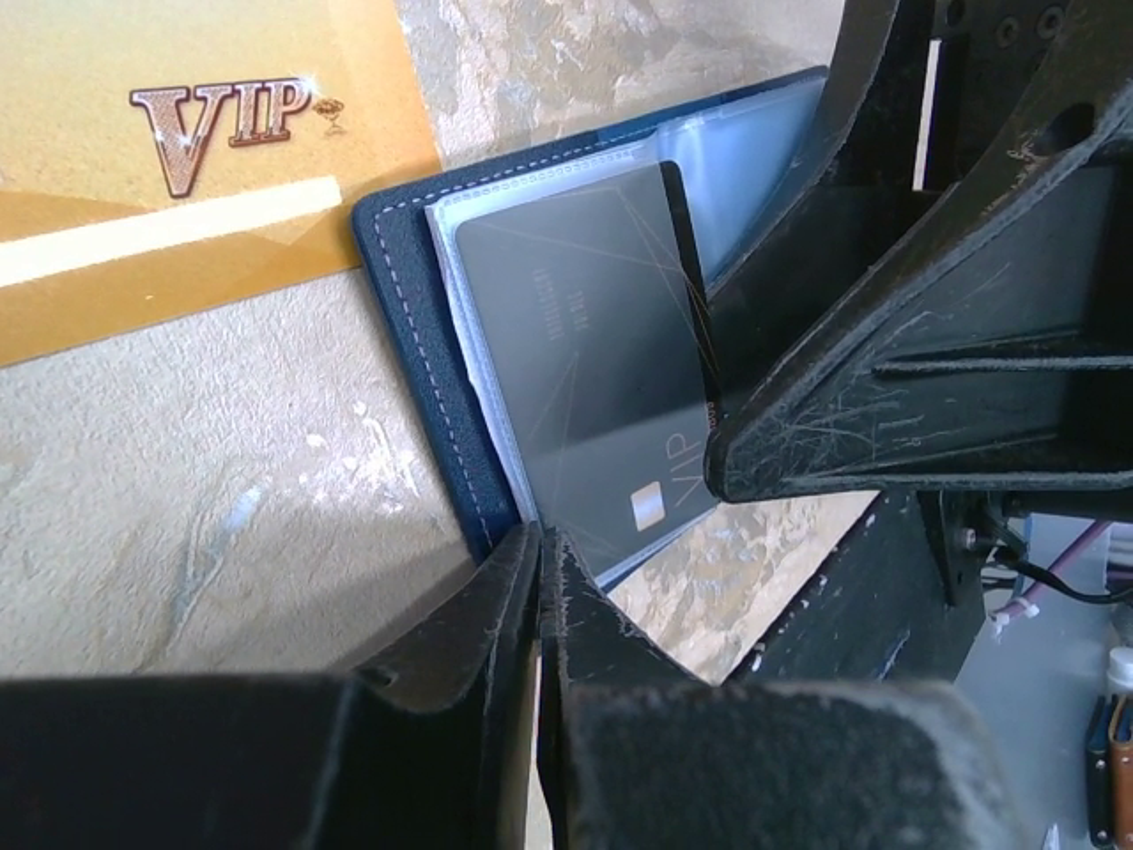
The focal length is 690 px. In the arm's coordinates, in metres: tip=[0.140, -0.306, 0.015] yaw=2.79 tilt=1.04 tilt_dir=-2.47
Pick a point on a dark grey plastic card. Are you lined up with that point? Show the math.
Dark grey plastic card: at (585, 275)
Spot straight below the gripper: (522, 540)
Error right in the image ≈ 0.005 m
Error up in the image ≈ 0.056 m
Image right, in the arm's axes = (cos(yaw), sin(yaw)) = (cos(2.79), sin(2.79)) = (-0.939, 0.344)
Image up, in the arm's axes = (-sin(yaw), cos(yaw)) = (-0.344, -0.939)
Move = error right × image right + error up × image up = 0.005 × (-0.939, 0.344) + 0.056 × (-0.344, -0.939) = (-0.024, -0.051) m
Goal = tip + move = (0.140, -0.306) + (-0.024, -0.051) = (0.116, -0.357) m
Distance to move = √((-0.024)² + (-0.051)²) = 0.056 m
Lined up (within 0.02 m)? 0.056 ≥ 0.02, so no
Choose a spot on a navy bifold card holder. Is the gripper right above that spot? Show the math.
Navy bifold card holder: at (392, 222)
Spot straight below the gripper: (522, 540)
Error right in the image ≈ -0.036 m
Error up in the image ≈ 0.061 m
Image right, in the arm's axes = (cos(yaw), sin(yaw)) = (cos(2.79), sin(2.79)) = (-0.939, 0.344)
Image up, in the arm's axes = (-sin(yaw), cos(yaw)) = (-0.344, -0.939)
Move = error right × image right + error up × image up = -0.036 × (-0.939, 0.344) + 0.061 × (-0.344, -0.939) = (0.013, -0.070) m
Goal = tip + move = (0.140, -0.306) + (0.013, -0.070) = (0.153, -0.376) m
Distance to move = √(0.013² + (-0.070)²) = 0.071 m
Lined up (within 0.02 m)? 0.071 ≥ 0.02, so no
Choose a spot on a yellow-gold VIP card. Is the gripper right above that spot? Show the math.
Yellow-gold VIP card: at (190, 142)
Spot straight below the gripper: (522, 540)
Error right in the image ≈ -0.067 m
Error up in the image ≈ 0.068 m
Image right, in the arm's axes = (cos(yaw), sin(yaw)) = (cos(2.79), sin(2.79)) = (-0.939, 0.344)
Image up, in the arm's axes = (-sin(yaw), cos(yaw)) = (-0.344, -0.939)
Move = error right × image right + error up × image up = -0.067 × (-0.939, 0.344) + 0.068 × (-0.344, -0.939) = (0.040, -0.087) m
Goal = tip + move = (0.140, -0.306) + (0.040, -0.087) = (0.180, -0.393) m
Distance to move = √(0.040² + (-0.087)²) = 0.096 m
Lined up (within 0.02 m)? 0.096 ≥ 0.02, so no
